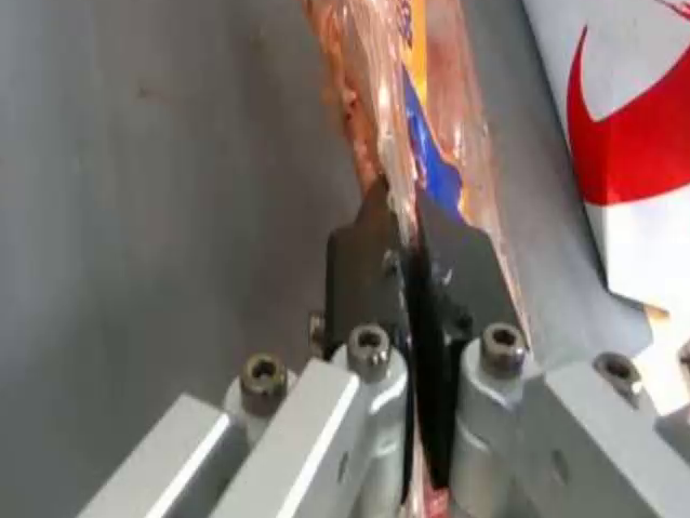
From this vantage point, how far off is the point at (443, 274)?
=> 11.4 cm.
Camera distance of the point at (39, 369)?
=> 10.7 cm.
Which is the more faraway one, the point at (337, 150) or the point at (68, 10)?
=> The point at (337, 150).
